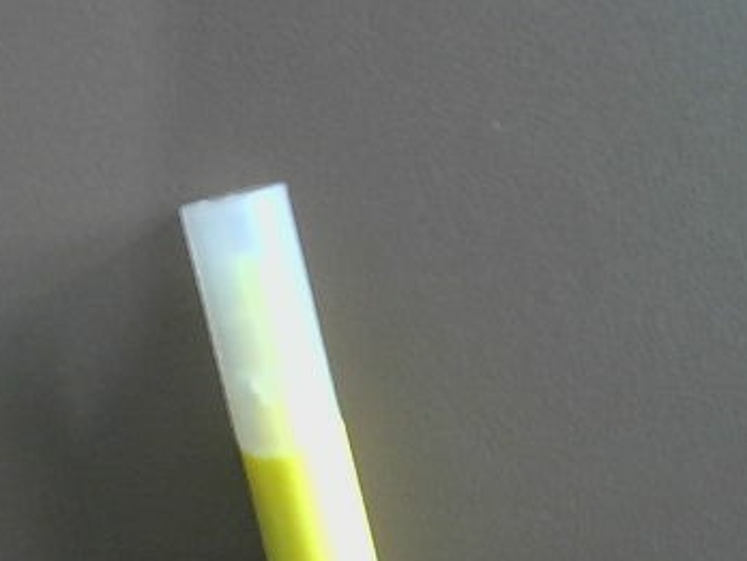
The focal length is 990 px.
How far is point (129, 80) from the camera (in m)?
0.15
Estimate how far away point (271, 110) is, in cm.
14.6
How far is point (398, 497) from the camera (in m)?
0.15
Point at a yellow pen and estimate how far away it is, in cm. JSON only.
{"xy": [301, 504], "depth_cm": 13.3}
